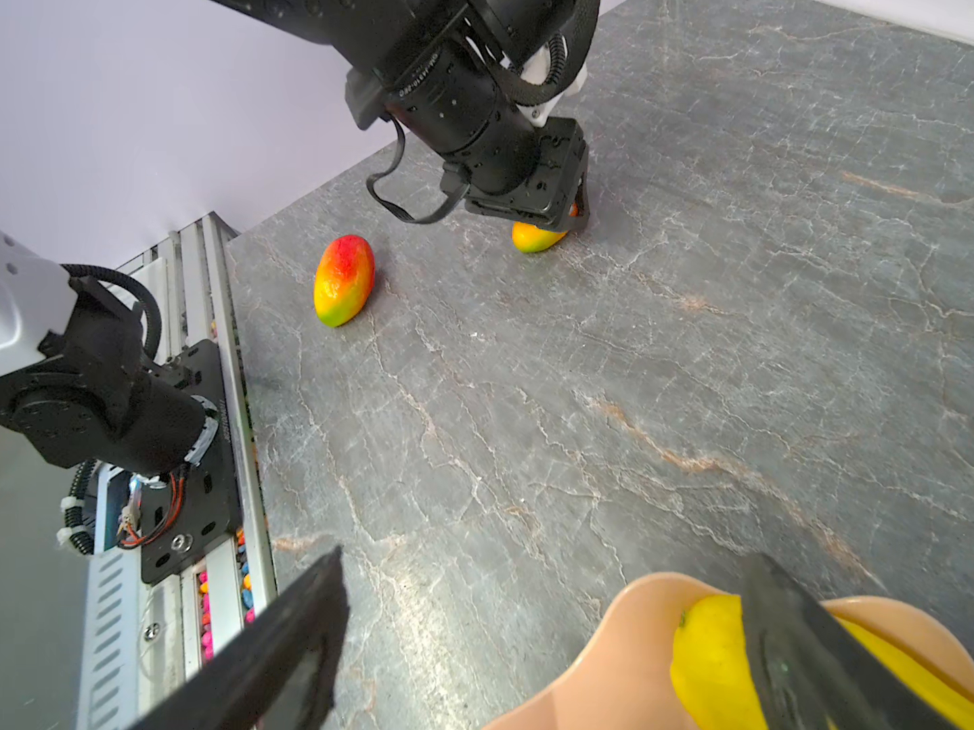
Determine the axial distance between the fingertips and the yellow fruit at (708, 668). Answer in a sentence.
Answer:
The axial distance from the jaws to the yellow fruit at (708, 668) is 2.9 cm.
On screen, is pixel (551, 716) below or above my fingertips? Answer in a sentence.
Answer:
In the image, pixel (551, 716) is below the fingertips.
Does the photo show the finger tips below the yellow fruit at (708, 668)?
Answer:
No.
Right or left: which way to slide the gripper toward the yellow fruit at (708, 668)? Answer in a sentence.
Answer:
With respect to the fingers, the yellow fruit at (708, 668) is located on the right.
